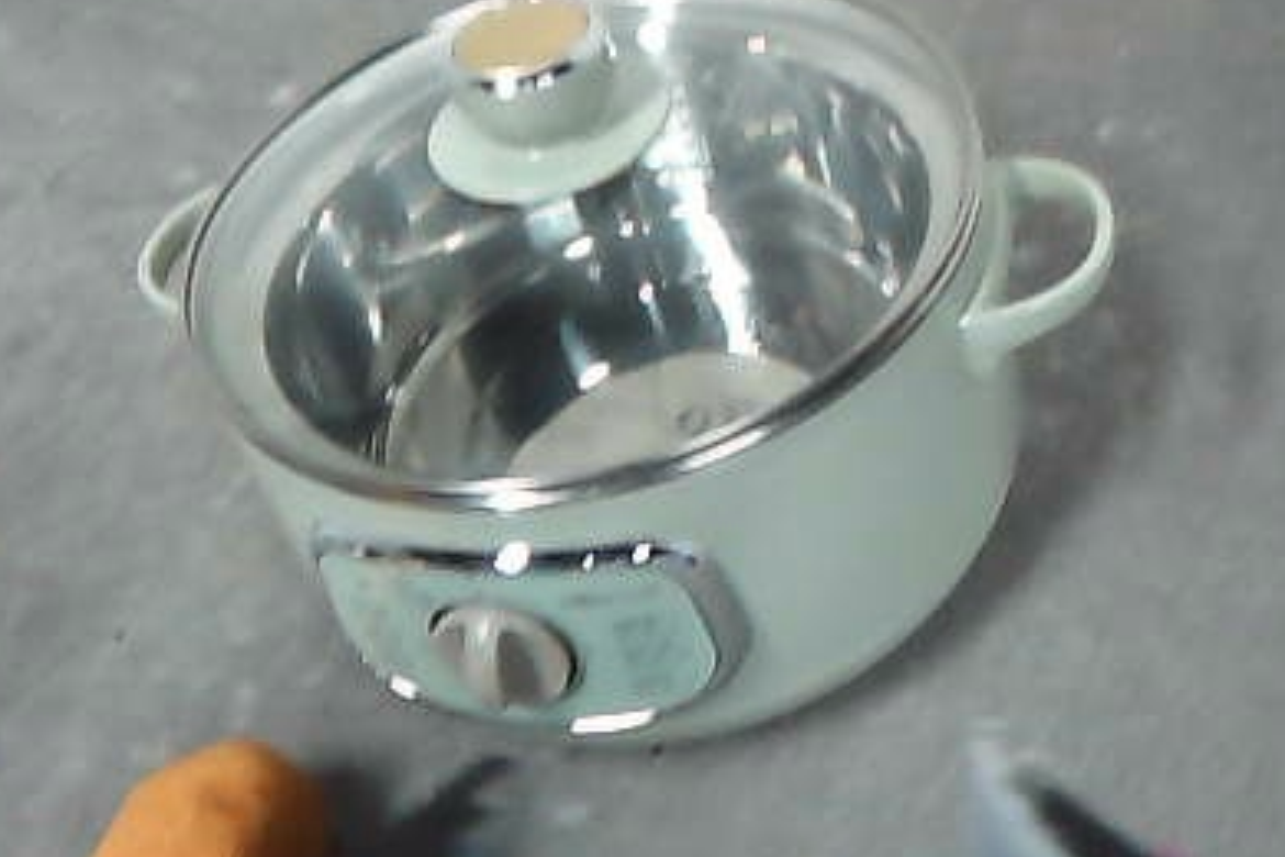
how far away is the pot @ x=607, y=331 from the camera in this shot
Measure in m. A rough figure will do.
Around 0.56 metres

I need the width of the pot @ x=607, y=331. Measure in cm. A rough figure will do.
Around 22 centimetres

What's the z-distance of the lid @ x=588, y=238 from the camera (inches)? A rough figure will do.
Around 21 inches

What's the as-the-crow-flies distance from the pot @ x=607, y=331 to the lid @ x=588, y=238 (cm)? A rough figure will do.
Around 4 centimetres

